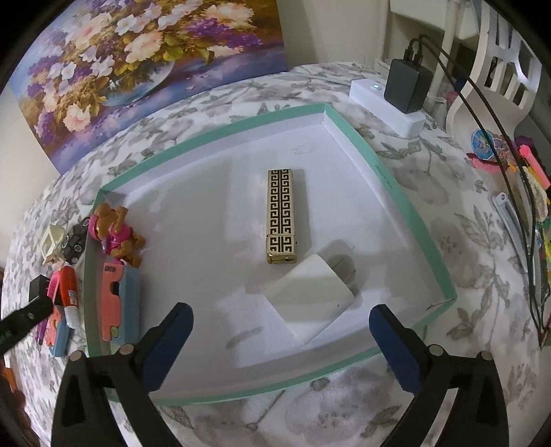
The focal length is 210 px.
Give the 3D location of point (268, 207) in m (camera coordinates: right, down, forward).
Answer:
(-0.008, -0.027, 0.161)

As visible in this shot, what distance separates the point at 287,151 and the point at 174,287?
17.0cm

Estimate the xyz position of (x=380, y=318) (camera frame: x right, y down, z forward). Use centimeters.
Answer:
(4.9, 3.6, 8.9)

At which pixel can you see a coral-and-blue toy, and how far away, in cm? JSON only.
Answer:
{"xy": [117, 303], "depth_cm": 12.9}

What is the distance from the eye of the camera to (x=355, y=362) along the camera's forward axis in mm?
102

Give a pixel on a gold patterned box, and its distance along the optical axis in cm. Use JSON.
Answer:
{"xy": [281, 217], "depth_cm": 15.6}

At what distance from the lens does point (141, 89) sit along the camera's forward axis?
0.831ft

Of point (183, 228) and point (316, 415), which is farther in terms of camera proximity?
point (183, 228)

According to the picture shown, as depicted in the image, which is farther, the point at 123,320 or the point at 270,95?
the point at 270,95

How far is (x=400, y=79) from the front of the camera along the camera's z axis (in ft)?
0.53

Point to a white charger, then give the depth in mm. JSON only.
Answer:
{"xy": [310, 299], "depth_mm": 119}

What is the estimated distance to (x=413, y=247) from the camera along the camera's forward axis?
0.482 feet

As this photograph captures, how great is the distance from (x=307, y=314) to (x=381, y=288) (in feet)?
0.22

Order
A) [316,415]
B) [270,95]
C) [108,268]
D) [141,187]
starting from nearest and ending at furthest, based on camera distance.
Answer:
[316,415]
[108,268]
[141,187]
[270,95]

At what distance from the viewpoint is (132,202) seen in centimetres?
20.3

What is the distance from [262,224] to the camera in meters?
0.17

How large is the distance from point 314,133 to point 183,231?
173mm

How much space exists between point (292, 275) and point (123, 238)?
157mm

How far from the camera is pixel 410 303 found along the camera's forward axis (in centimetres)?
13.6

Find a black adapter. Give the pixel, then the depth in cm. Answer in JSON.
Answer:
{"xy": [406, 86], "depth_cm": 16.0}

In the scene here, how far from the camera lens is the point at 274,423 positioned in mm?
112
